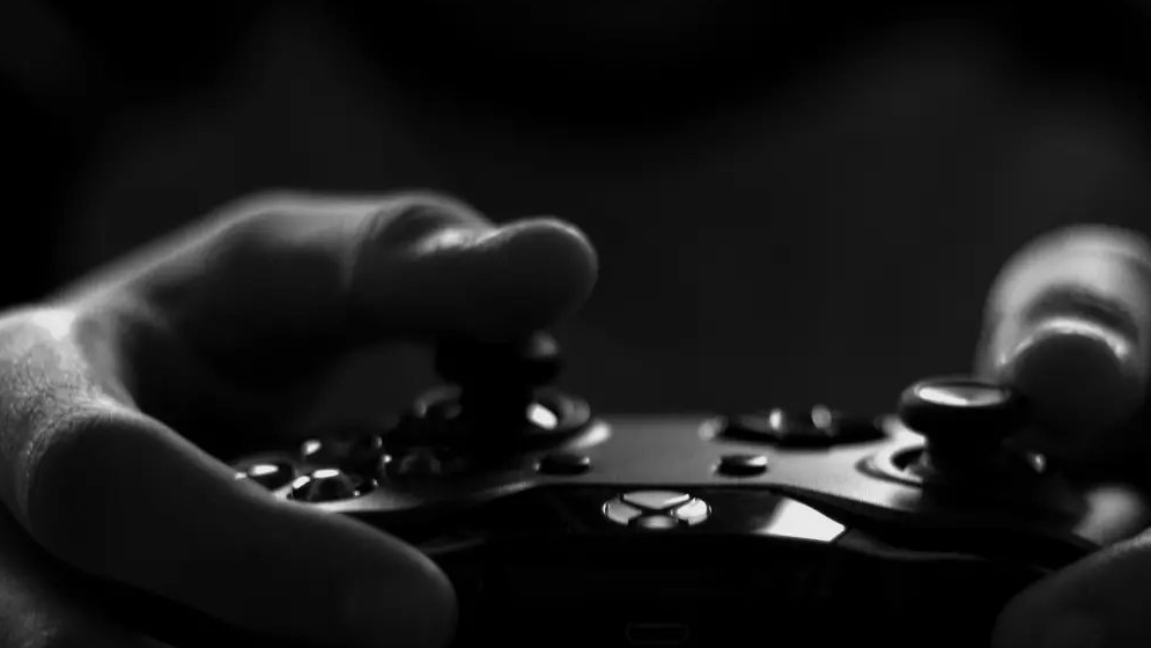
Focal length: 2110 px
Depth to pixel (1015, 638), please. The depth is 296 millimeters.
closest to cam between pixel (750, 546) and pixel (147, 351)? Pixel (750, 546), by the look of it.
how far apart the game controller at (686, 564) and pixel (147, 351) Roughly 133 millimeters.
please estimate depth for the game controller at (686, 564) Somewhere near 301 millimeters.
